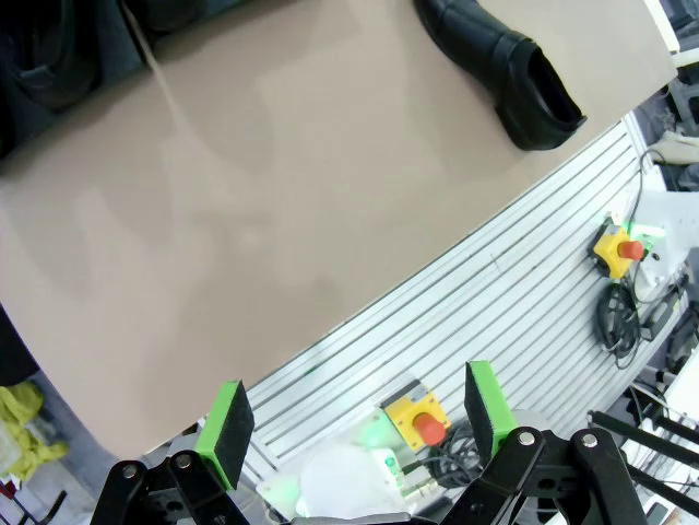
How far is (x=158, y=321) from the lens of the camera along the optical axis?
0.38 m

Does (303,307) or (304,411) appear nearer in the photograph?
(303,307)

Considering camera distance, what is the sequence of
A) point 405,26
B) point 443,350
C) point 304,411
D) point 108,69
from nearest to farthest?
point 108,69 → point 405,26 → point 304,411 → point 443,350

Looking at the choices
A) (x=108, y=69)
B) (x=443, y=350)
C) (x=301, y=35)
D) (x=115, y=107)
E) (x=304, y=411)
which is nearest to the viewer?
(x=108, y=69)

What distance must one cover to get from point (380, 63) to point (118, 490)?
0.45m

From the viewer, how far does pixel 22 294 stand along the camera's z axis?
0.33 metres

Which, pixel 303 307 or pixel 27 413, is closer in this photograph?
pixel 303 307

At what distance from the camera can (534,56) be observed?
1.218ft

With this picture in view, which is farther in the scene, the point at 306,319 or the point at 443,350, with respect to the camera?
the point at 443,350

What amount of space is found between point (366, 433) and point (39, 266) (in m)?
0.52

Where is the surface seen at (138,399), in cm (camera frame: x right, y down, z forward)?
(-24.0, 14.5, 37.9)

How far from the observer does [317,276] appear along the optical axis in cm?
41.8

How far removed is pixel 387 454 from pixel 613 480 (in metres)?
0.57

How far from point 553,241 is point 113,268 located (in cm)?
68.4

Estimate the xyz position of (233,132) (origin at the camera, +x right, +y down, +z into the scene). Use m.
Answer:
(-0.125, -0.139, 0.379)

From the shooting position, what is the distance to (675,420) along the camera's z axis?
0.67 m

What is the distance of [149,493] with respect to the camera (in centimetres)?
9.1

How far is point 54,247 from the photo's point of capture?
0.34 m

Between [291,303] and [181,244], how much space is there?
0.13 metres

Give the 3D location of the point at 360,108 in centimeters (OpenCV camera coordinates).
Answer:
(0.7, -17.4, 41.0)

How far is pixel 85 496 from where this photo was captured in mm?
1176

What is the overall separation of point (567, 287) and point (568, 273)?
0.082ft

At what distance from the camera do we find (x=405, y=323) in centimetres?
60.1
